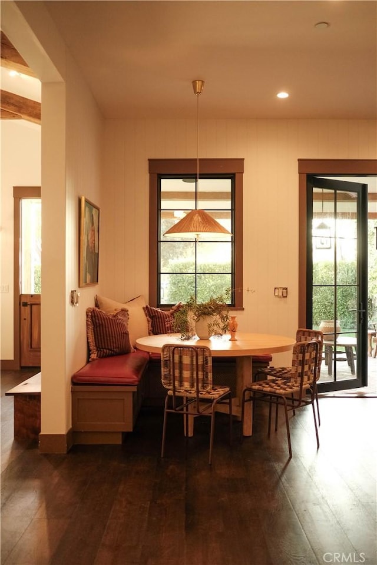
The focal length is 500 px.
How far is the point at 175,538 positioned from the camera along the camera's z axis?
100.0 inches

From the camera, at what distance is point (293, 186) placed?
5.80 metres

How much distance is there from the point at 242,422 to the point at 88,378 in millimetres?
1333

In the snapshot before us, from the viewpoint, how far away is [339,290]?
5914 mm

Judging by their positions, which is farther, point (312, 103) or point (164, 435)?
point (312, 103)

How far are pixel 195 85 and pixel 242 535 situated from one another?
12.5 feet

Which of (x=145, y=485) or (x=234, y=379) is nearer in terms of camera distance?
(x=145, y=485)

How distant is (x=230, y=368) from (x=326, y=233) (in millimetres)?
2024

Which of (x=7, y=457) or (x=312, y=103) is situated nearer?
(x=7, y=457)

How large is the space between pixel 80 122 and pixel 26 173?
3.06 metres

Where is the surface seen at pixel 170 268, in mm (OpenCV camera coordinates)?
(-211, -162, 5891)

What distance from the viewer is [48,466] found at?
3521 mm

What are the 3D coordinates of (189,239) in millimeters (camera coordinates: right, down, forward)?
(10, -503, 5840)

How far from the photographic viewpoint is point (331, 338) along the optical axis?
5.88 metres

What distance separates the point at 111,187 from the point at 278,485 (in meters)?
3.80

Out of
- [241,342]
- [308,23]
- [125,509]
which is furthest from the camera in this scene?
[241,342]

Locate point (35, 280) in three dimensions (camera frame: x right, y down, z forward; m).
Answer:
(-2.27, -0.03, 7.46)

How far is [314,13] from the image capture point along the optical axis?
11.3 ft

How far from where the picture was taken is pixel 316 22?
3553 mm

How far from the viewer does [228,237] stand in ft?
19.1

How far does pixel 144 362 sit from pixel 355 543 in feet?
8.42

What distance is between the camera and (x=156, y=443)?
405 centimetres

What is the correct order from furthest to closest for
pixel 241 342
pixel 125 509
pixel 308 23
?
1. pixel 241 342
2. pixel 308 23
3. pixel 125 509
